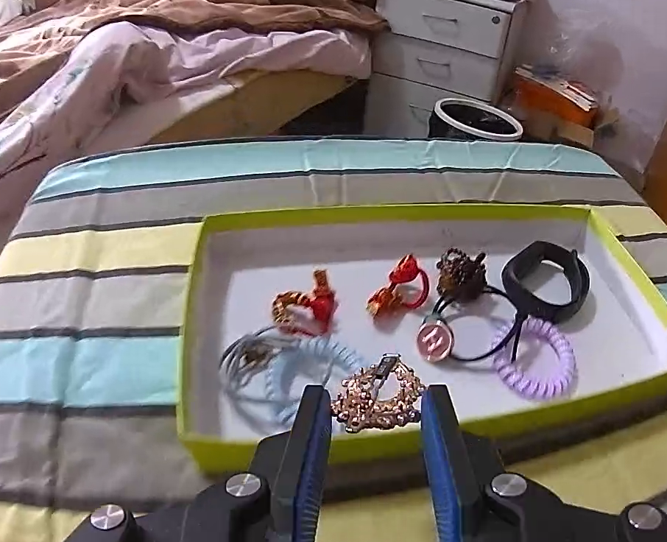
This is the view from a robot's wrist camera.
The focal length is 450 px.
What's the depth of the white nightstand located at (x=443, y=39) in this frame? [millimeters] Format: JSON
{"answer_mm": 1133}
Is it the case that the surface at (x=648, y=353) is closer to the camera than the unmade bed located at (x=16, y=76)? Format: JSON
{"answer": true}
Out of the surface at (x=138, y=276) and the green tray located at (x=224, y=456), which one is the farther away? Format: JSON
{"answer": "surface at (x=138, y=276)"}
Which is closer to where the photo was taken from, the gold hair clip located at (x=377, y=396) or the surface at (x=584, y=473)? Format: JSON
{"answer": "gold hair clip located at (x=377, y=396)"}
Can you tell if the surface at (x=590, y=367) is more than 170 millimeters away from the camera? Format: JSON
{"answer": true}
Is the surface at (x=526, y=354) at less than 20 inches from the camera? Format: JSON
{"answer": true}
